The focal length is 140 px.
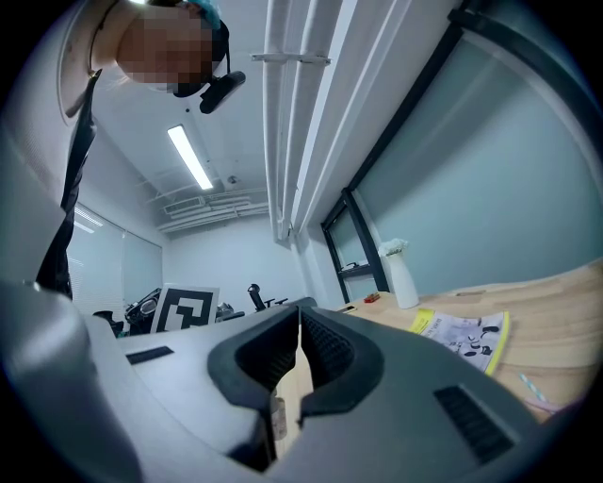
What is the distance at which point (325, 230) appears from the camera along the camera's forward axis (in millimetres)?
2201

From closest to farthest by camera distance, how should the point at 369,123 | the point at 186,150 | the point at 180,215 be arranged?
the point at 369,123 → the point at 186,150 → the point at 180,215

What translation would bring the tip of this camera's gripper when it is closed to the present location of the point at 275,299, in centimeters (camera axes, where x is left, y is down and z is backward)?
(53.4, 115.0, -256.0)

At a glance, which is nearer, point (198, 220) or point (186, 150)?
point (186, 150)

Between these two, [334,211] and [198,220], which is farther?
[198,220]

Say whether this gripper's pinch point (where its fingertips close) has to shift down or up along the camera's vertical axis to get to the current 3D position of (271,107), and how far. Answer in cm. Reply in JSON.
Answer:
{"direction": "up", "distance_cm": 85.6}

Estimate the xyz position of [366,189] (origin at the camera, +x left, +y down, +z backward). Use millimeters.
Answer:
(-597, -463, -1223)

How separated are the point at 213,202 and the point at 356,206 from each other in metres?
2.796

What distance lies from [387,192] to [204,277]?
3.316 metres

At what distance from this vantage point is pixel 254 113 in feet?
5.072

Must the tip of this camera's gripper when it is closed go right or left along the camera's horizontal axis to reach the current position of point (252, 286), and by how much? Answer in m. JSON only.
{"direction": "left", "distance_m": 0.819}

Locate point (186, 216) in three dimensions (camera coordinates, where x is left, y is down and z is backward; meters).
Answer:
(2.451, -0.468, -2.480)

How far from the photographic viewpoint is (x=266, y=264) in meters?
2.888

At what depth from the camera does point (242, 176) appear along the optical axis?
2.620 m

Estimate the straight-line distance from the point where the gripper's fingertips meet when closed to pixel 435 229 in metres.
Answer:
1.014

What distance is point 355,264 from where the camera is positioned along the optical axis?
1.668 m

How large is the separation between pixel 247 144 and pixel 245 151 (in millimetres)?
137

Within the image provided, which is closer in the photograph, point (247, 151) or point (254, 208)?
point (247, 151)

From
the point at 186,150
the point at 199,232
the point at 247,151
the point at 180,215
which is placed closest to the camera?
the point at 186,150

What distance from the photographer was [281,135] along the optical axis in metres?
1.956

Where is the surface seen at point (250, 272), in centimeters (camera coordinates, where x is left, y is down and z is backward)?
(108.1, 68.4, -277.8)

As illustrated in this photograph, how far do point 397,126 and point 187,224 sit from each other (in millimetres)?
3650

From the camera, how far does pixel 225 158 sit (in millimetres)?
2104

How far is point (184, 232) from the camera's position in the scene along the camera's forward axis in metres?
2.780

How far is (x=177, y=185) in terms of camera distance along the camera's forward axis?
221.7cm

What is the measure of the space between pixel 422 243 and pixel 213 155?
295.7cm

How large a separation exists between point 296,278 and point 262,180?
220.2cm
